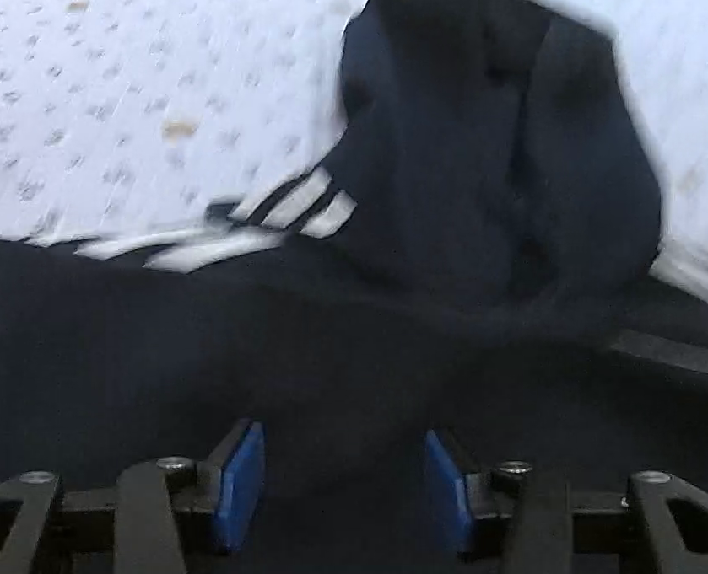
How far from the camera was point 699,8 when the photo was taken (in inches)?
28.59

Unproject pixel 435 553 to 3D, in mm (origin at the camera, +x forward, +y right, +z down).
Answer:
(163, 23, 74)

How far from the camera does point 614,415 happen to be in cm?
18.8

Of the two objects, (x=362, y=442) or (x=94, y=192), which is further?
(x=94, y=192)

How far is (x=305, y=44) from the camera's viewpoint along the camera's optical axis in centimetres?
43.3

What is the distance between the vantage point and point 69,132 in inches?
12.63

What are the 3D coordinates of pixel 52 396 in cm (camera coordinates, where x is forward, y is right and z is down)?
(16.5, -8.6, 3.2)

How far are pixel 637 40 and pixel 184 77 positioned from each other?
46.0 cm

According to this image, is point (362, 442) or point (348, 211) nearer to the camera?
point (362, 442)

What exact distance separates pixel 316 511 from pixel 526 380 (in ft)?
0.249

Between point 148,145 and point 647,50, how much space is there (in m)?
0.491

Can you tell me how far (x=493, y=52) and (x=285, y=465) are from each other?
0.332 m

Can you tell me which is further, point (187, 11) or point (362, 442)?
point (187, 11)

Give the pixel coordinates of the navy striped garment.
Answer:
[433, 329]

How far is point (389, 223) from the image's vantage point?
0.282 meters

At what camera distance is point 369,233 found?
0.277 m

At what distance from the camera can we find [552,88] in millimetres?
381

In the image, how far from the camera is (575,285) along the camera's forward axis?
27.5 centimetres
